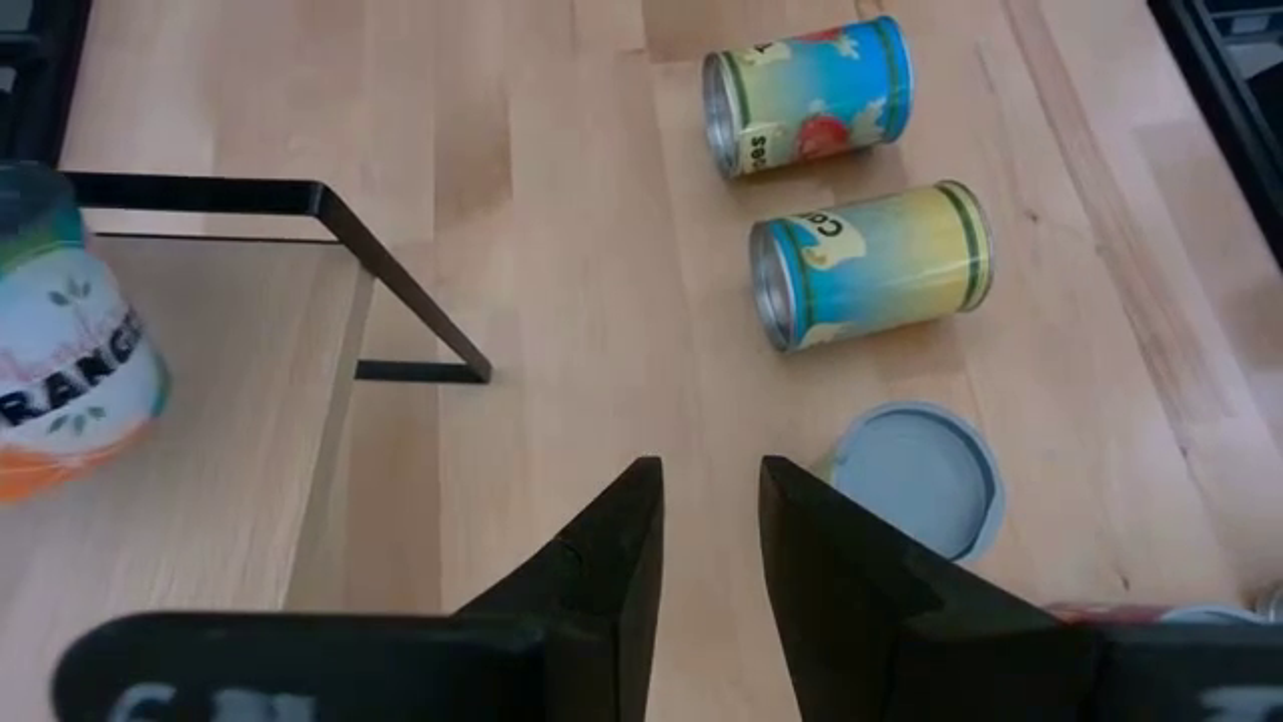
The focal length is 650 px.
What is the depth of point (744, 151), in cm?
34.9
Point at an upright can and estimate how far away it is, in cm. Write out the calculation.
Location: (913, 478)
Opposite edges: (852, 425), (1002, 519)
Span in pixels = √((1002 − 852)² + (519 − 425)²) = 177 px
Real span ≈ 6.3 cm
Depth = focal length × real span ÷ span in pixels = 650 × 6.3 ÷ 177 = 23.1 cm
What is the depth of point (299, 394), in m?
0.198
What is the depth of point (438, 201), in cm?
39.4
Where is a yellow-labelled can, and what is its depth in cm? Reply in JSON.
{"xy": [871, 261], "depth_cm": 29.8}
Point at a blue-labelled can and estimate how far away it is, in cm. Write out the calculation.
Location: (806, 99)
Opposite edges: (796, 38), (821, 156)
Span in pixels = √((821 − 796)² + (156 − 38)²) = 121 px
Real span ≈ 6.2 cm
Depth = focal length × real span ÷ span in pixels = 650 × 6.2 ÷ 121 = 33.3 cm
